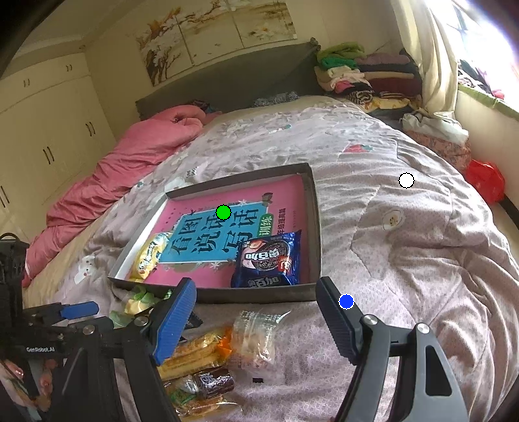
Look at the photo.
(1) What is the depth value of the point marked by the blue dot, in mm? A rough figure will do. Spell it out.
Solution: eighty-three millimetres
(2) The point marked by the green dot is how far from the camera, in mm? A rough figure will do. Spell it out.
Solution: three hundred twenty-two millimetres
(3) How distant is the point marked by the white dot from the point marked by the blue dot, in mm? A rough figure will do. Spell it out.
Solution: two hundred sixty-one millimetres
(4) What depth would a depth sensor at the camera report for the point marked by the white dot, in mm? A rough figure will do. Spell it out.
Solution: two hundred thirty-five millimetres
